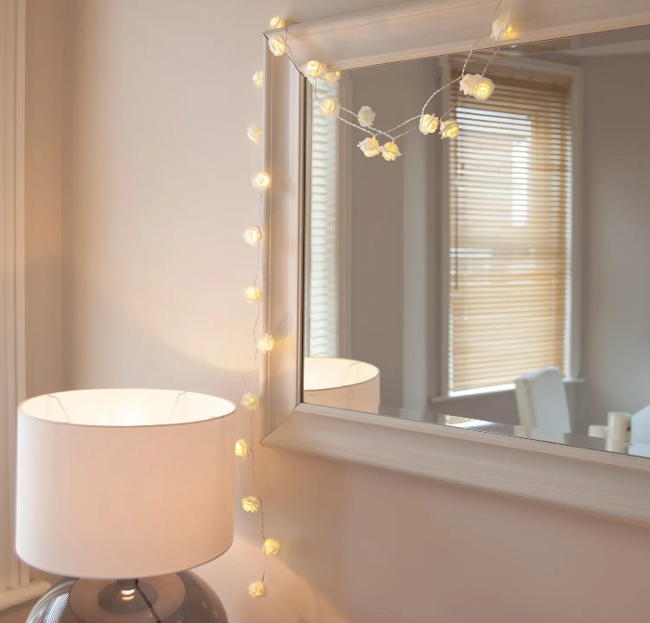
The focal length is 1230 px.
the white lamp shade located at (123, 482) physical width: 35 centimeters
